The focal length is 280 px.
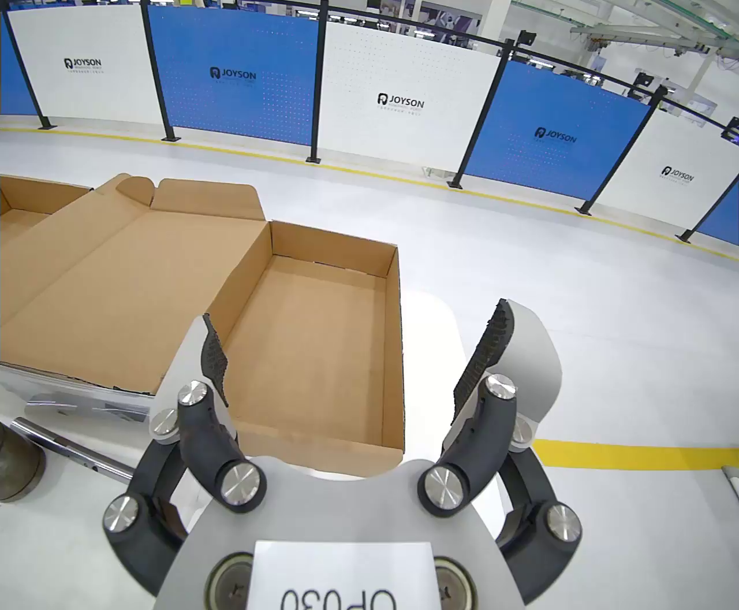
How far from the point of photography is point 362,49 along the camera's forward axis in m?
2.060

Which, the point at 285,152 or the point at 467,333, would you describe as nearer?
the point at 467,333

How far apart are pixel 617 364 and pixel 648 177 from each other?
2.199 meters

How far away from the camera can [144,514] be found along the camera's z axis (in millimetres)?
65

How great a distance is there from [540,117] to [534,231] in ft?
3.214

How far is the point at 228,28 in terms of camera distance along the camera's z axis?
6.552 feet

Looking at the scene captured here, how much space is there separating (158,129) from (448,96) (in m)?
2.537

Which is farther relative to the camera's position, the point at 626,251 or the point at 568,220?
the point at 568,220

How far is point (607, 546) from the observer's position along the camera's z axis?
72.1 cm

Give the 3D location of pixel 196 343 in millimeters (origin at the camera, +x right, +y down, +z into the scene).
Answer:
(-55, 17, 101)

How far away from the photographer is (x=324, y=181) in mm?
2296

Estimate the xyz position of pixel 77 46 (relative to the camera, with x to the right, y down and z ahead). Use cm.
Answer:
(-219.6, -204.5, 207.6)

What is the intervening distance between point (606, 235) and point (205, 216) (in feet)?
10.314

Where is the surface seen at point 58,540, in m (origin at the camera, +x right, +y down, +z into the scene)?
(-0.221, 0.187, 0.195)

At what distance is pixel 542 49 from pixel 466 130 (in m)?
2.549

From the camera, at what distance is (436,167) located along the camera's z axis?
8.485ft

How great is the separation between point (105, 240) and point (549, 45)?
17.173 ft

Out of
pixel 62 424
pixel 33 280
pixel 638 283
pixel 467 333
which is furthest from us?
pixel 638 283

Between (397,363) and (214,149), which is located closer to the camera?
(397,363)

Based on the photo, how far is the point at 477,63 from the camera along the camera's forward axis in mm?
2042

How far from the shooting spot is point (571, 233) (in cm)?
223.5

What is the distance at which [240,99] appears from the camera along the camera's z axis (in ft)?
7.554

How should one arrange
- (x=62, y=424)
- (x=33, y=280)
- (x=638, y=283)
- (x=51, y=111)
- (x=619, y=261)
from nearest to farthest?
(x=62, y=424), (x=33, y=280), (x=638, y=283), (x=619, y=261), (x=51, y=111)
